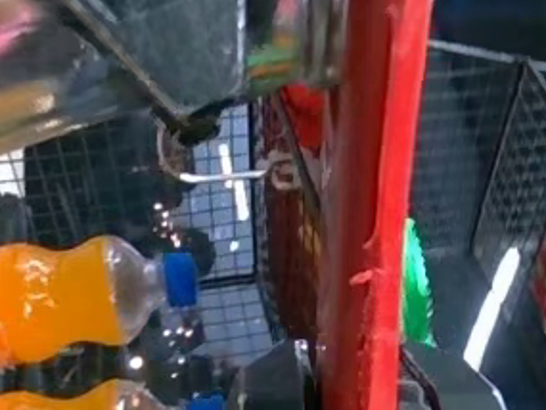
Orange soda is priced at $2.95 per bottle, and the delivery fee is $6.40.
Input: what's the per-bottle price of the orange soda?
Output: The orange soda is $2.95 per bottle.
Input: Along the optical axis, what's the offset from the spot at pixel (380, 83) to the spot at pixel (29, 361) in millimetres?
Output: The gap is 283 mm.
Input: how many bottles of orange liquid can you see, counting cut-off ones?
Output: There are two bottles of orange liquid.
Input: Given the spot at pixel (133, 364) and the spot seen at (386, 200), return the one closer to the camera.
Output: The spot seen at (386, 200), by the look of it.
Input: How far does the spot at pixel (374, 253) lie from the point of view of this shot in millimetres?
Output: The depth is 63 mm.
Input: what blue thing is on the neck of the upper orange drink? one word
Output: cap
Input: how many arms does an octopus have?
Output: An octopus has eight arms.
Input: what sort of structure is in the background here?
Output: dark wire mesh panels
